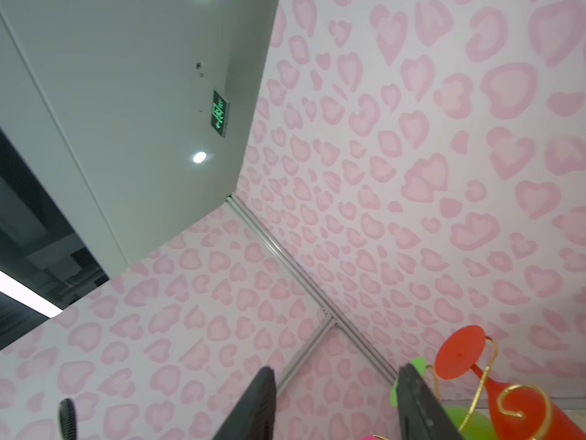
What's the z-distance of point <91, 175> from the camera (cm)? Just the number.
209.0
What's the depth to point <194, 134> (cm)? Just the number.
240.3
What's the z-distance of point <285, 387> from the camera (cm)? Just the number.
83.9
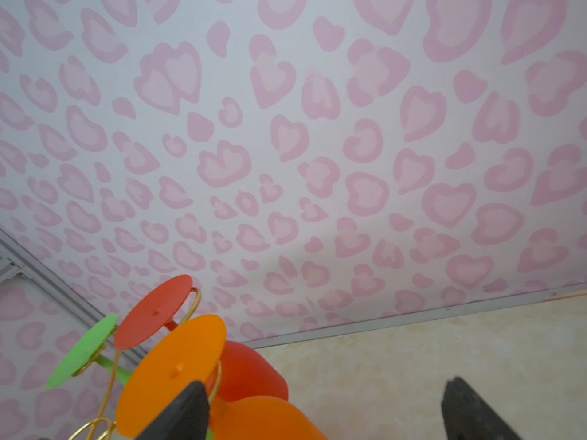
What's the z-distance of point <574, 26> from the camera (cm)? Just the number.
27.9
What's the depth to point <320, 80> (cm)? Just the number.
38.2
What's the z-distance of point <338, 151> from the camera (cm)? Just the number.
42.4
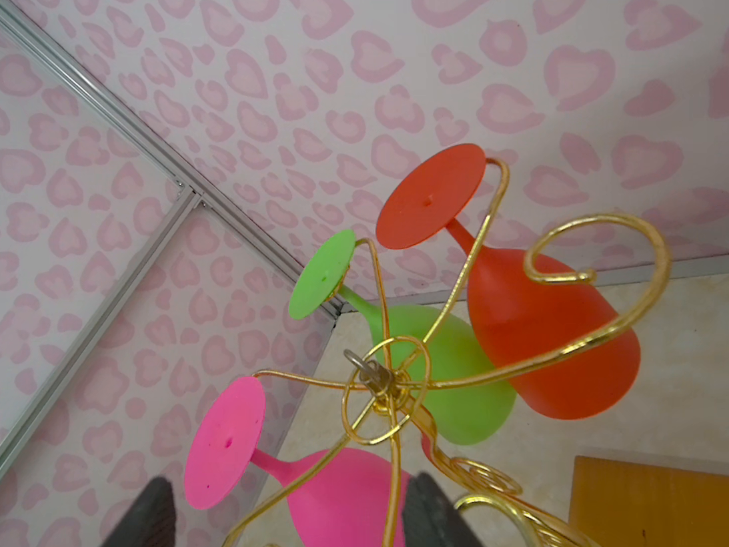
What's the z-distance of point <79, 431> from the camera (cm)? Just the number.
68.3
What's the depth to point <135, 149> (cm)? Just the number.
77.9
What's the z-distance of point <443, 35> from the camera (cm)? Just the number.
46.0
